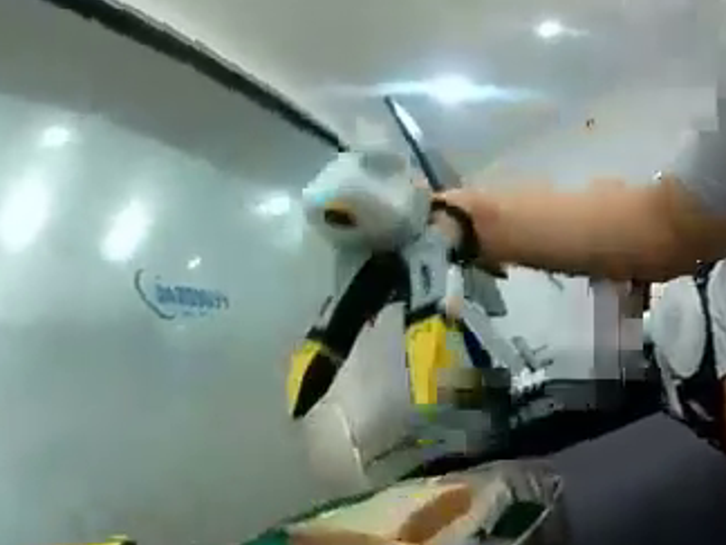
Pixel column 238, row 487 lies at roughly 71.1 cm from the camera.
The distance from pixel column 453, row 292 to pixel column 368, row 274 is 7.9 cm.
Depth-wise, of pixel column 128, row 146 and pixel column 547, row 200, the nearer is pixel column 547, row 200.
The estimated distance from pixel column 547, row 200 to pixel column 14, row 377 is 63.4 cm.
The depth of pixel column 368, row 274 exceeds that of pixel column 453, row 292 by 5.8 cm.
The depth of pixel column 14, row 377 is 47.2 cm.
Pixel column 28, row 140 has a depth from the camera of 69.8 cm.
